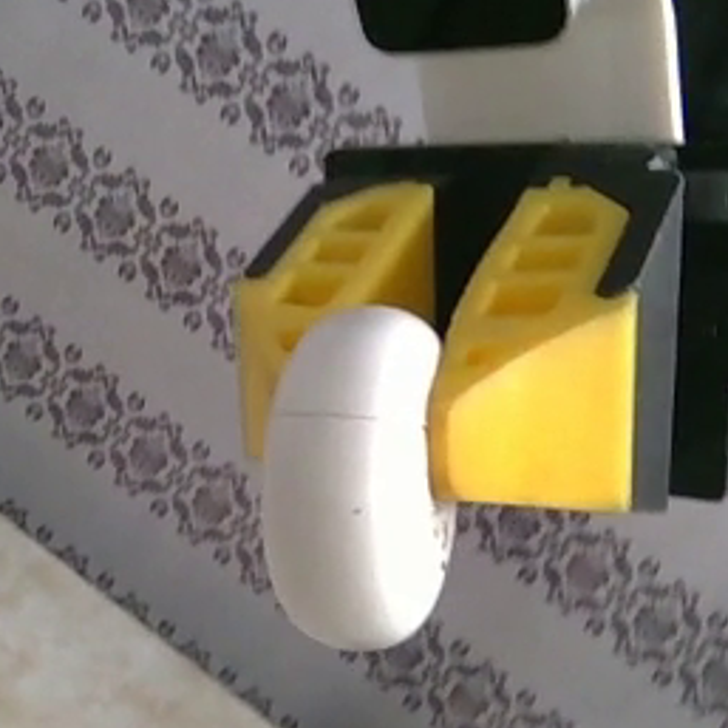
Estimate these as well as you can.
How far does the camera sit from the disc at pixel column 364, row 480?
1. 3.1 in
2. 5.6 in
2. 5.6 in
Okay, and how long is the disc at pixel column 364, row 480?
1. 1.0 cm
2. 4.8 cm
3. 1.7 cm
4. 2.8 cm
2. 4.8 cm
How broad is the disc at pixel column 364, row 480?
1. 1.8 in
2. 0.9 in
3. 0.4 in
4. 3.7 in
2. 0.9 in
